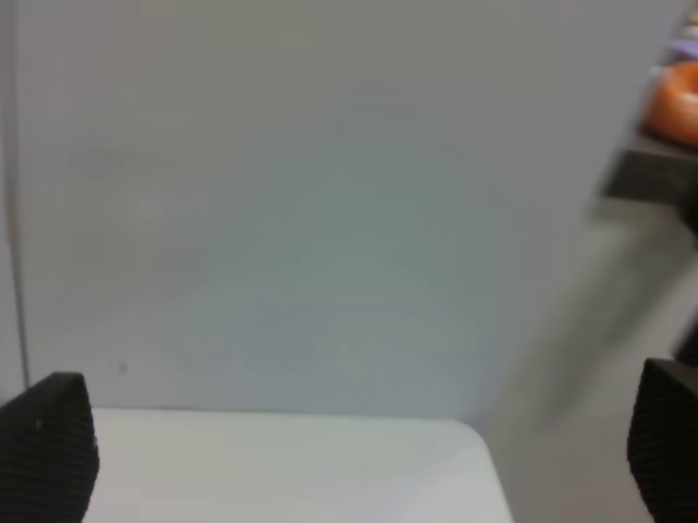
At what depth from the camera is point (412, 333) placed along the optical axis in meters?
0.529

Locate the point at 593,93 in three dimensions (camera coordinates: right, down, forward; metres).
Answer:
(0.149, -0.104, 0.400)

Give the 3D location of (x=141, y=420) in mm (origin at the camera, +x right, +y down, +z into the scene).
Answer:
(-175, 132, 564)

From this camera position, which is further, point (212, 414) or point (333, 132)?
point (212, 414)

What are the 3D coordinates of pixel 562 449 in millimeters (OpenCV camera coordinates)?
(229, 195, 704)

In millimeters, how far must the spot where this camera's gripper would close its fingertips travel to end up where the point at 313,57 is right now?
293

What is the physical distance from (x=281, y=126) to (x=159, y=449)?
0.297 m

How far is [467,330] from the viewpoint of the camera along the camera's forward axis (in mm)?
532

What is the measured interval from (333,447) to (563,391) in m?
0.241

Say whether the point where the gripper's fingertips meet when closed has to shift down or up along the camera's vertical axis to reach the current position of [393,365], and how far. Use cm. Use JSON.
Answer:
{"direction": "down", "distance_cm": 5.3}

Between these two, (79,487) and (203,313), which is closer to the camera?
(79,487)

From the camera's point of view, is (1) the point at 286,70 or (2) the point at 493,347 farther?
(2) the point at 493,347

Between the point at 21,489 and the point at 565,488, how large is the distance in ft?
2.441

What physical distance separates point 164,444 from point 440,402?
0.786 feet

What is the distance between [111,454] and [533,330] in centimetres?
35.5

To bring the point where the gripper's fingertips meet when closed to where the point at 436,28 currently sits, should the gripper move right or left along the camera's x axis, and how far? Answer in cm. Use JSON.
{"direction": "right", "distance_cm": 4.5}

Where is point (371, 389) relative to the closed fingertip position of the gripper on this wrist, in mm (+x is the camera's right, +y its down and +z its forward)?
(17, 77, 450)

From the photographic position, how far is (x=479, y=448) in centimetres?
60.9

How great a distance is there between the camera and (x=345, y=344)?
0.533 m

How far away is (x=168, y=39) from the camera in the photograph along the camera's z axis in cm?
36.0

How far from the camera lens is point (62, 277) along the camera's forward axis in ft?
1.522

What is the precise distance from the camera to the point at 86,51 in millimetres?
361

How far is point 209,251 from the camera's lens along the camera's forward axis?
458mm

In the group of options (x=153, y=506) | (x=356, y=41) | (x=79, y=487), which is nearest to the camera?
(x=79, y=487)

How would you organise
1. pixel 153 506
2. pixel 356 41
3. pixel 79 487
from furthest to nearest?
pixel 153 506 > pixel 356 41 > pixel 79 487

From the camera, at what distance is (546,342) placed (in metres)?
0.614

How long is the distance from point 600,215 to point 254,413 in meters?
0.341
